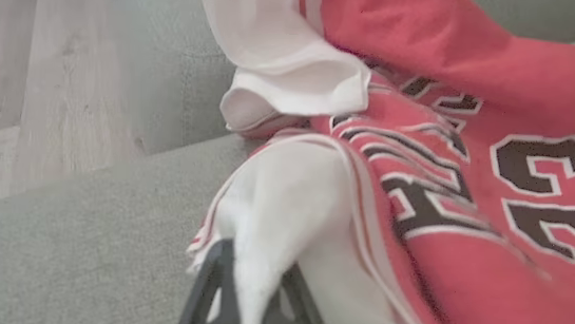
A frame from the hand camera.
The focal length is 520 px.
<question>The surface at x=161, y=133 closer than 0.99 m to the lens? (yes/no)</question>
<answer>yes</answer>
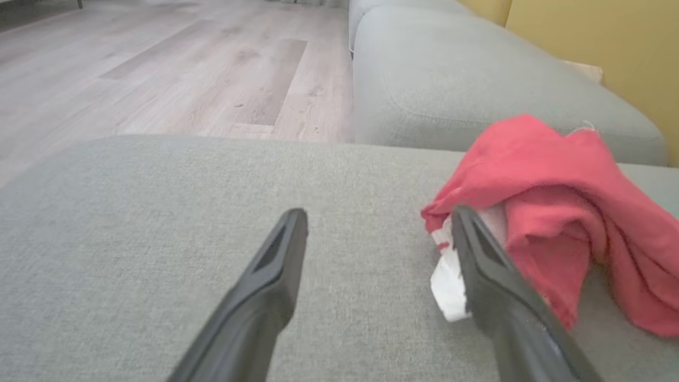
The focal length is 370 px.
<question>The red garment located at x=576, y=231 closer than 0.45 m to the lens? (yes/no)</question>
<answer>yes</answer>
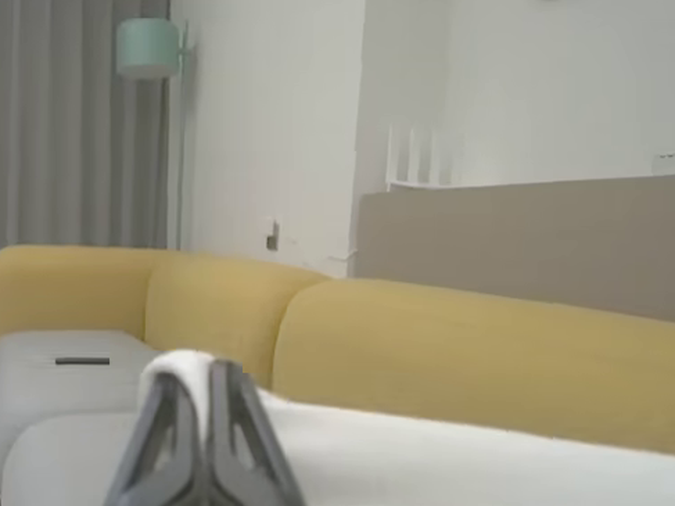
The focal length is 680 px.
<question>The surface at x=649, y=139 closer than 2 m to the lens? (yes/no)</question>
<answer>yes</answer>
